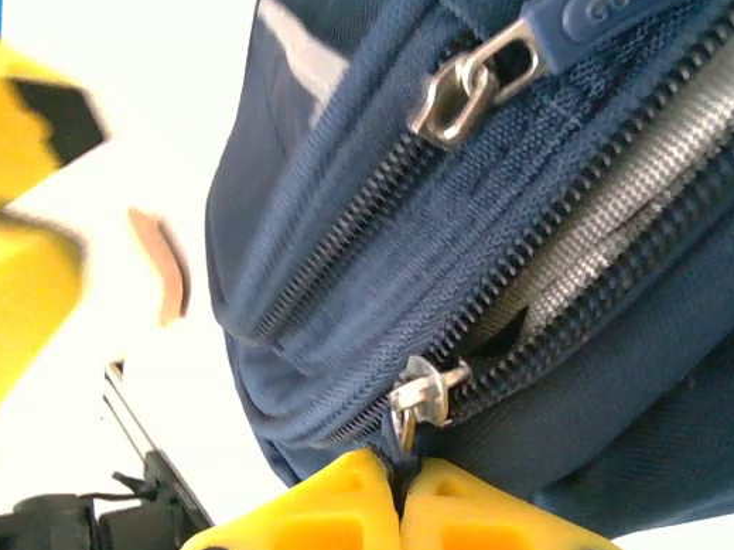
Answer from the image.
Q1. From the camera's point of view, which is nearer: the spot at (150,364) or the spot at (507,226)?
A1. the spot at (507,226)

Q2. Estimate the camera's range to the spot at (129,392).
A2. 66 centimetres

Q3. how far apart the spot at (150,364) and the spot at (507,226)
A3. 58 centimetres

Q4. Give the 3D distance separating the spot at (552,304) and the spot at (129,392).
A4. 67 centimetres

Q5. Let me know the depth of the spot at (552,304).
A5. 8 centimetres

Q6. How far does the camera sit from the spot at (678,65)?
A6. 7 centimetres

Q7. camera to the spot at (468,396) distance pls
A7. 8 centimetres

